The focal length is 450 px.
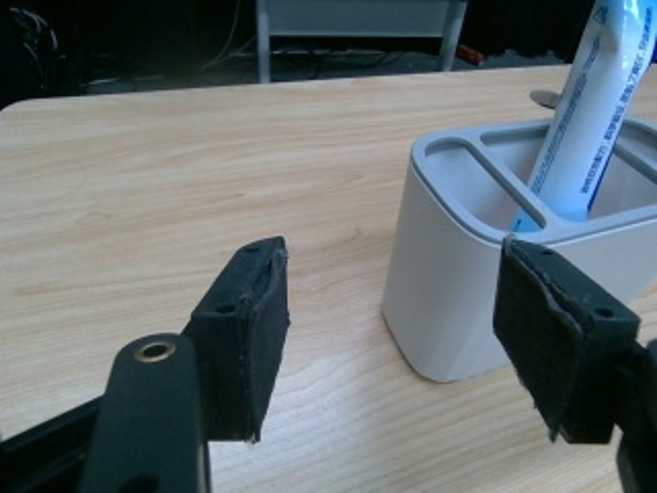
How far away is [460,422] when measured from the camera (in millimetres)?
225

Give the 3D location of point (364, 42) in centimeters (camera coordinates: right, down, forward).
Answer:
(16.8, -94.4, 204.9)

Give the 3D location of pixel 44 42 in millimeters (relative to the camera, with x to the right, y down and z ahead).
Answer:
(-901, -649, 1450)

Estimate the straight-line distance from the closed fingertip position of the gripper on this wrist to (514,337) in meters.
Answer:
0.04

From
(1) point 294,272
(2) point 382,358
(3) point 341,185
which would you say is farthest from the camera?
(3) point 341,185

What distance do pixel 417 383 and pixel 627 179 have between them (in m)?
0.15

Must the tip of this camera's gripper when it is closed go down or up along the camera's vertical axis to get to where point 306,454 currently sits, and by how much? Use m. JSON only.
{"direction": "down", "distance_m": 0.091}

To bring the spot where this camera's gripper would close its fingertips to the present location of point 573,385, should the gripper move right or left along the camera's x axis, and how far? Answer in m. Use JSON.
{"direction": "right", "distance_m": 0.025}

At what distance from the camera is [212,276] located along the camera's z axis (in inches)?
11.15

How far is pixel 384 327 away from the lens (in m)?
0.26

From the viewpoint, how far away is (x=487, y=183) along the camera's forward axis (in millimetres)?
209

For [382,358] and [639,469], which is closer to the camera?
[639,469]

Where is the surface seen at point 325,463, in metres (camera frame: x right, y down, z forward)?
(-0.001, 0.101, 0.208)

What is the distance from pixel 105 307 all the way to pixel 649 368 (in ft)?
0.87

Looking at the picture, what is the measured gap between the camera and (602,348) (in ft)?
0.22

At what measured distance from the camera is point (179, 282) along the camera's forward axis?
10.95 inches

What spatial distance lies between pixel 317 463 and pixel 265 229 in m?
0.16

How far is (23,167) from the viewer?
0.35 meters

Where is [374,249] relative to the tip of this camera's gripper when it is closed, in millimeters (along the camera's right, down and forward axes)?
(17, -5, 197)

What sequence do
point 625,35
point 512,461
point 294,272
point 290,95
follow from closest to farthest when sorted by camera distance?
point 625,35
point 512,461
point 294,272
point 290,95

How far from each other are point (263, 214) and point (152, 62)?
59.02 inches

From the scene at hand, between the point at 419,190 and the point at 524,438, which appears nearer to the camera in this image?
the point at 419,190

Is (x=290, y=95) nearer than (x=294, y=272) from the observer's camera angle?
No

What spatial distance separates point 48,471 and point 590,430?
0.08m

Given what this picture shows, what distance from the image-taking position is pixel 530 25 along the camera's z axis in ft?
6.99

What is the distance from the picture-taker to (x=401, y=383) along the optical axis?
0.24m

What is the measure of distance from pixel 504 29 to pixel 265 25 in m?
1.27
